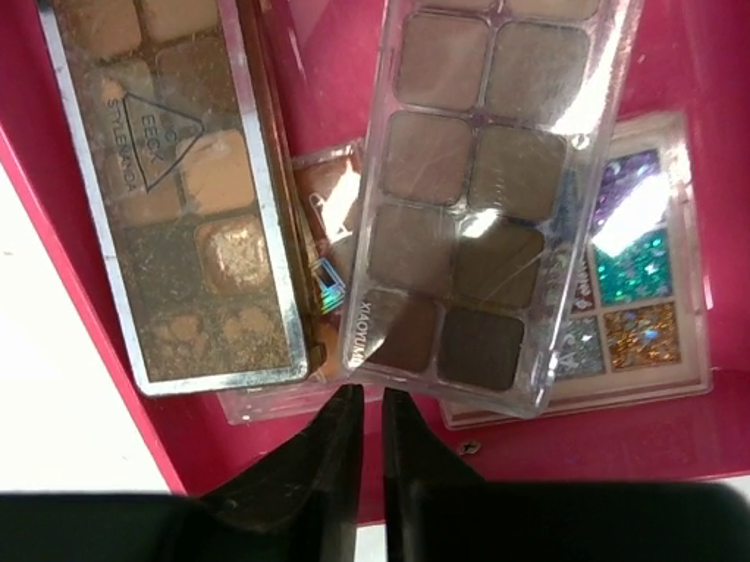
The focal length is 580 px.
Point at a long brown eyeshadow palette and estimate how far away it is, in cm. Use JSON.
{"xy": [157, 53], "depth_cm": 13.7}
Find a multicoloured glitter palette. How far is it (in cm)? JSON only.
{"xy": [633, 348], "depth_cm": 15.0}
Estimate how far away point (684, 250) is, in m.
0.140
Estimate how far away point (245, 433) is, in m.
0.191
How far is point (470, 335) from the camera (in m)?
0.138
